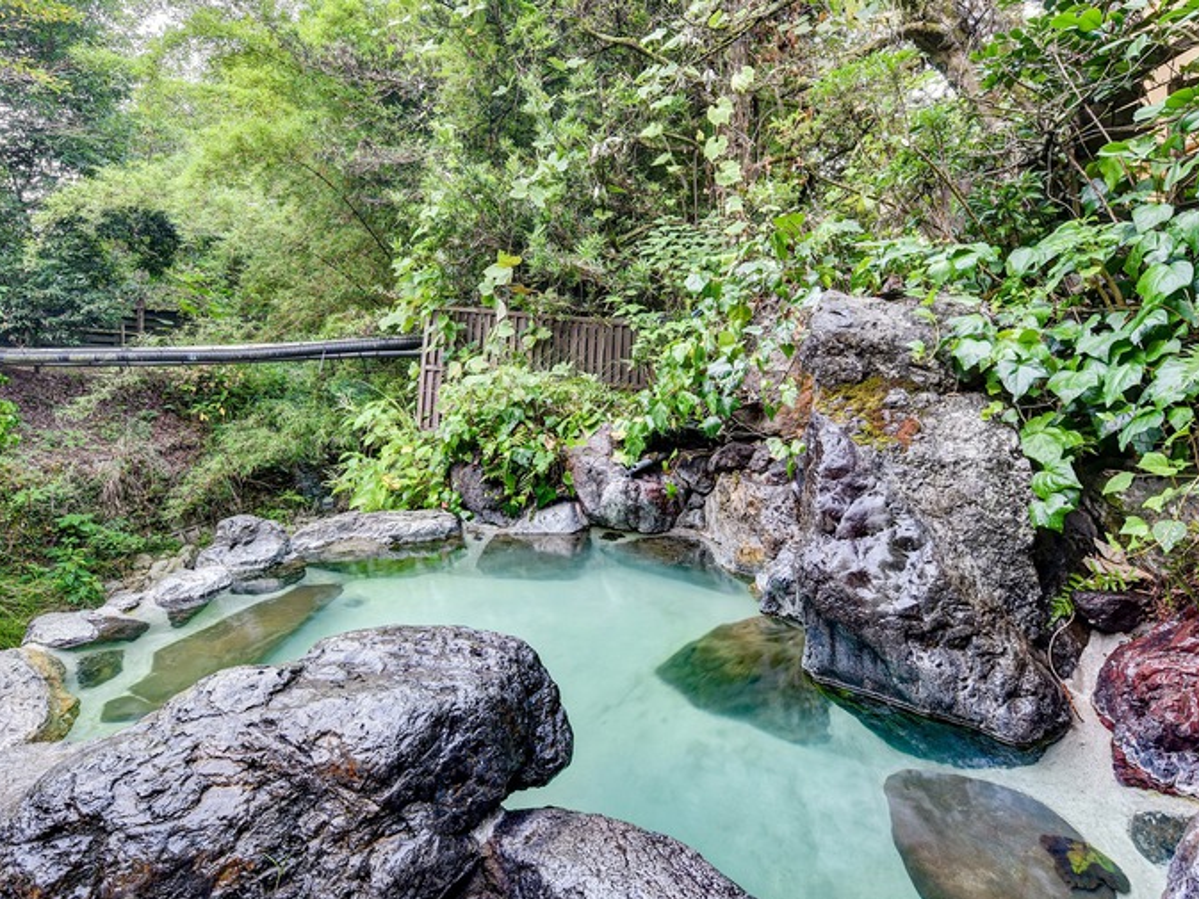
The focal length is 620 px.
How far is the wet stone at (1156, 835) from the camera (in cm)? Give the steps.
Endpoints: (1128, 824), (1189, 824)
True size: about 20.3 cm
Size in the image = 1189 - 1128 = 61 px
Depth = focal length * true size / size in the image = 620 * 20.3 / 61 = 206.3 cm
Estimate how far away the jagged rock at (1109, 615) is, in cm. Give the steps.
Endpoints: (1074, 610), (1147, 614)
True size: about 31.5 cm
Size in the image = sqrt((1147 - 1074)^2 + (614 - 610)^2) = 73 px
Depth = focal length * true size / size in the image = 620 * 31.5 / 73 = 267.5 cm
